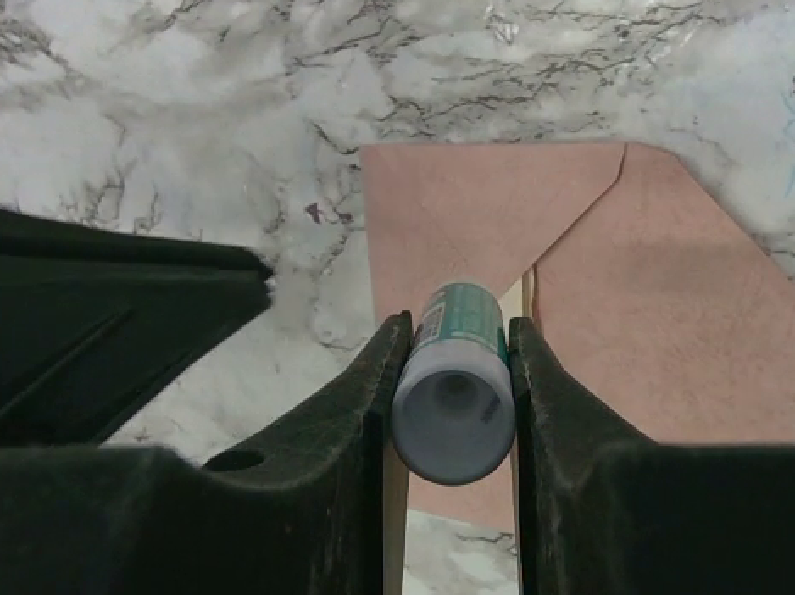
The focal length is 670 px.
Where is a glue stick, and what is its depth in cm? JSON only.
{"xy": [453, 412], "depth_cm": 10.7}
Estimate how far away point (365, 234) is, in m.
0.28
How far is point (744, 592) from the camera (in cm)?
3.0
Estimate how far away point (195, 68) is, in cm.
29.7
